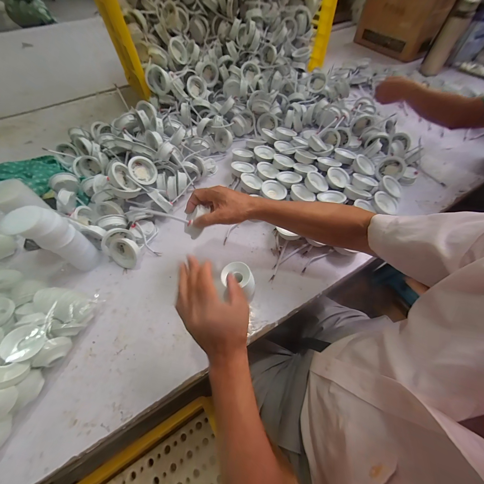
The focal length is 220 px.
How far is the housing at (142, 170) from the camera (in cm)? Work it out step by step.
Edges: (128, 170), (157, 170)
Actual span ≈ 7.7 cm
Apparent span = 157 − 128 = 29 px
Depth = focal length × actual span ÷ apparent span = 220 × 7.7 ÷ 29 = 58.4 cm
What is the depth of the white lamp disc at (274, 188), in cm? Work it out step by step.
Edges: (260, 190), (287, 190)
Actual span ≈ 7.5 cm
Apparent span = 287 − 260 = 27 px
Depth = focal length × actual span ÷ apparent span = 220 × 7.5 ÷ 27 = 61.1 cm
